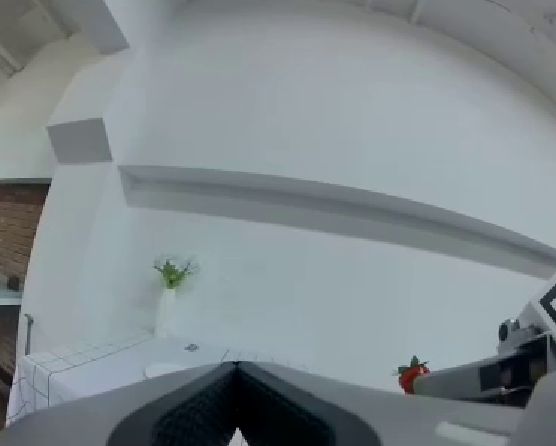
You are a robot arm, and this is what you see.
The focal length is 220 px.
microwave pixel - Not in the image.
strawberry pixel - column 413, row 373
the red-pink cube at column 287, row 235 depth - Can't see any red-pink cube.
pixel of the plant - column 172, row 276
